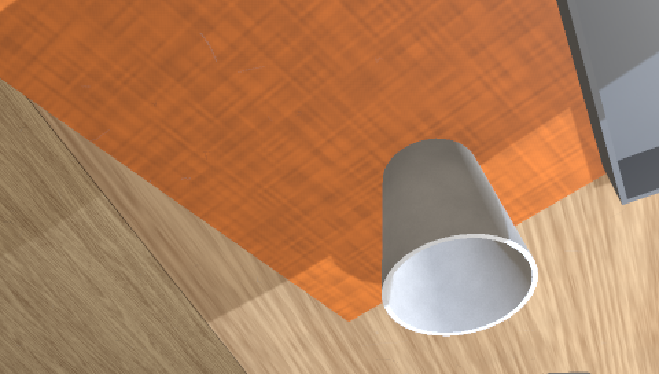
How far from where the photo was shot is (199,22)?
0.422 metres

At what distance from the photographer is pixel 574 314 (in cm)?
61.4

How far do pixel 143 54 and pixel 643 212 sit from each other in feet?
1.106

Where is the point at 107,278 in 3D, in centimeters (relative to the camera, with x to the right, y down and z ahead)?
(-43.4, 17.9, 154.6)

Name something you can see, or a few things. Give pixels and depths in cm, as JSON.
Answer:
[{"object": "cup", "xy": [456, 271], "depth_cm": 49.1}]

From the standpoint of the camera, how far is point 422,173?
1.515 ft

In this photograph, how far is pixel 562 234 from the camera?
0.554 metres

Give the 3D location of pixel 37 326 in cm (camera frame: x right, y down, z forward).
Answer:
(-60.7, 29.0, 162.7)

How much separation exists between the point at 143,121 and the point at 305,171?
0.339 ft

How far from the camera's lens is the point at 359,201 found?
1.698 ft

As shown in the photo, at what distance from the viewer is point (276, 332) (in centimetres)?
60.2

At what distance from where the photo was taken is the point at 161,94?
17.69 inches

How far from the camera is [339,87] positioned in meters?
0.457
